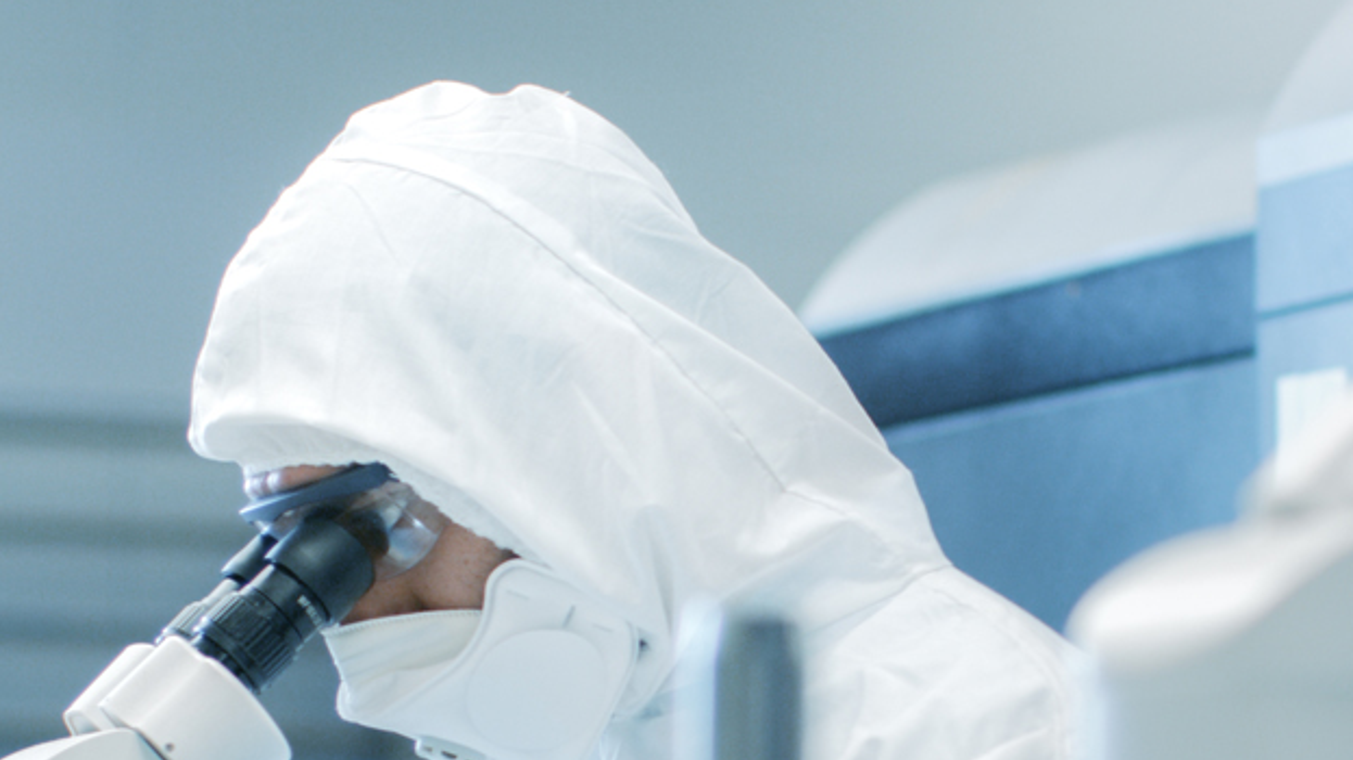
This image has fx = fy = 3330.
Operator: What's the range from the camera to the coverall hood at x=552, y=368?
Robot: 4.8 ft
